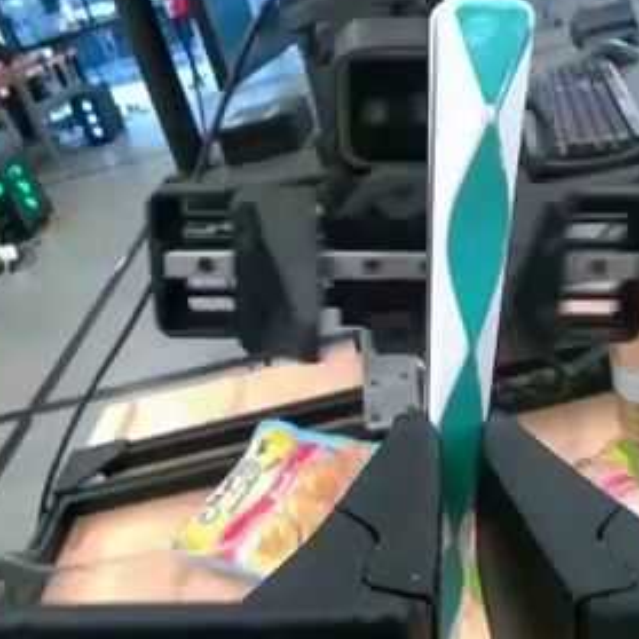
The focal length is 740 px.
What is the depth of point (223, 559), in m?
0.539
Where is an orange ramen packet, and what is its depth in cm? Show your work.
Position in the image: (266, 509)
Edges: (221, 567), (321, 433)
Size in pixels = √((321 - 221)² + (567 - 433)²) = 167 px
Real size ≈ 13.5 cm
Distance from the camera = focal length × real size / size in pixels = 740 × 13.5 / 167 = 59.8 cm
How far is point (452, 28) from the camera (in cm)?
8.5
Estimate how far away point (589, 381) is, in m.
0.626
